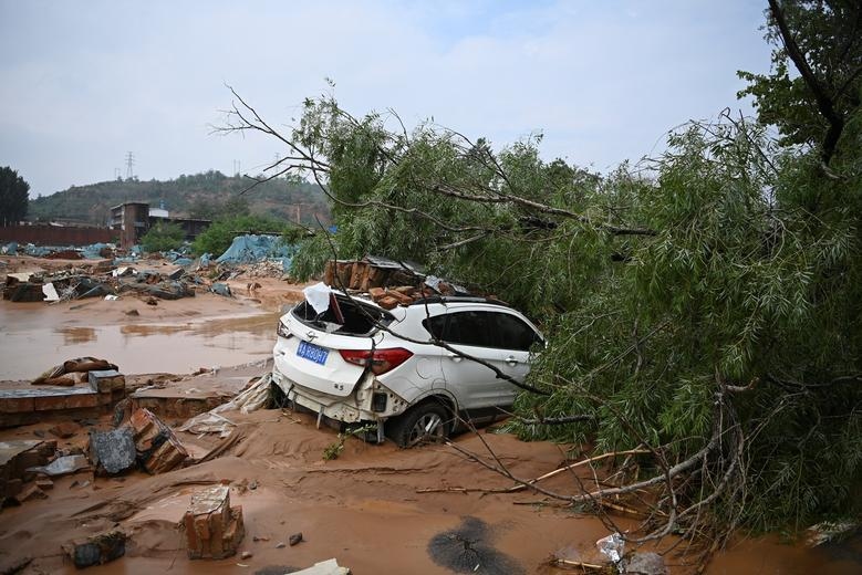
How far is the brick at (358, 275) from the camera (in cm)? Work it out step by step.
Opposite edges: (361, 261), (357, 290)
Real size: about 34.8 cm
Apparent size = sqrt((361 - 357)^2 + (290 - 261)^2) = 29 px
Focal length: about 590 px
Distance = focal length * real size / apparent size = 590 * 34.8 / 29 = 708.0 cm
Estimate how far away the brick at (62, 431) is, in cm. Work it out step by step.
Opposite edges: (49, 430), (80, 427)
Real size: about 34.0 cm
Apparent size = sqrt((80 - 49)^2 + (430 - 427)^2) = 31 px
Distance = focal length * real size / apparent size = 590 * 34.0 / 31 = 647.1 cm
